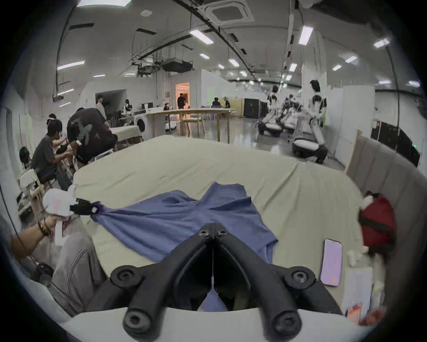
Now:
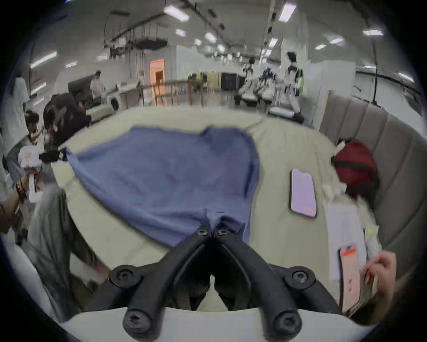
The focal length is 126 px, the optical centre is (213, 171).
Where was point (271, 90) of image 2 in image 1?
[294, 119]
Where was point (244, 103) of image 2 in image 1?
[269, 133]
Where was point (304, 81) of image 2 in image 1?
[327, 109]
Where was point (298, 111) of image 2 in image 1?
[322, 143]
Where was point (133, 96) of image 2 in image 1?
[160, 118]
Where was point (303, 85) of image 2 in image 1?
[326, 113]
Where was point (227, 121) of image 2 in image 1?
[264, 172]
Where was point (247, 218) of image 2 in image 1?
hidden
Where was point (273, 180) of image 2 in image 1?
[310, 254]
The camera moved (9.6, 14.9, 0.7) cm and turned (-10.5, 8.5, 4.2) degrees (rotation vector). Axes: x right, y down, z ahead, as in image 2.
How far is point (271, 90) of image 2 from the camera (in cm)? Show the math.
Same point in image 1: (294, 119)
Lens distortion: too large to triangulate
Depth ≈ 367.6 cm
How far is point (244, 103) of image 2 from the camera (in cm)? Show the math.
Same point in image 1: (269, 133)
Lens distortion: too large to triangulate
Depth ≈ 325.3 cm
